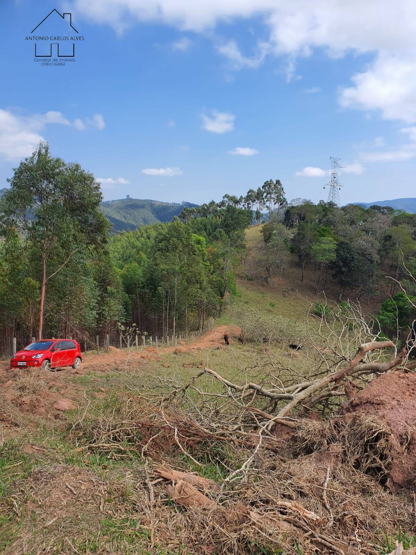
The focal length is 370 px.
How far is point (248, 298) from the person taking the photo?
135 feet

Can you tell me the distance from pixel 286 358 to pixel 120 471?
37.2 feet

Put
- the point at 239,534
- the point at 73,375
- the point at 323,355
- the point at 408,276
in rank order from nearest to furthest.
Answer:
the point at 239,534 → the point at 323,355 → the point at 73,375 → the point at 408,276

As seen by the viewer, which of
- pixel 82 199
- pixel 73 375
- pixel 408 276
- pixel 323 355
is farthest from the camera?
pixel 408 276

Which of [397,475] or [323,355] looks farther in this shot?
[323,355]

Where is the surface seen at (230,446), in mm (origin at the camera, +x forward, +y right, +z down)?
(5137, 313, 2331)

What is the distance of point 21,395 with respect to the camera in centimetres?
743

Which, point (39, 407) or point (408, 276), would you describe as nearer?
point (39, 407)

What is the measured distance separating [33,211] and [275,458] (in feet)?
49.8

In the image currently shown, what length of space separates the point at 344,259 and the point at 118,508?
4046 cm

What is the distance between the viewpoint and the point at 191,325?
110 feet

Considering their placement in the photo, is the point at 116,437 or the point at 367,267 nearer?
the point at 116,437

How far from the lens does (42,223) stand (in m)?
16.4

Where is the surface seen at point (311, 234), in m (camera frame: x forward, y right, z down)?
(45.78, 12.76, -5.26)

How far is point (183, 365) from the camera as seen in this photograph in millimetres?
14344

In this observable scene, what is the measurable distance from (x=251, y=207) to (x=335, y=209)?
27407 millimetres

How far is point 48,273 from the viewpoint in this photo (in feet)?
58.6

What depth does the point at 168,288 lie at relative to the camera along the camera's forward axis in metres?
27.2

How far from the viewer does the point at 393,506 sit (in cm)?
383

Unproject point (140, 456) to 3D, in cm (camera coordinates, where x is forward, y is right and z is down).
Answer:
(527, -96, 253)

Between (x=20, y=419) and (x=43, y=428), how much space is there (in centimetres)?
43

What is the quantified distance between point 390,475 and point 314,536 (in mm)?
1479

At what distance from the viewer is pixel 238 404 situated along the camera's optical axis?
5770 mm
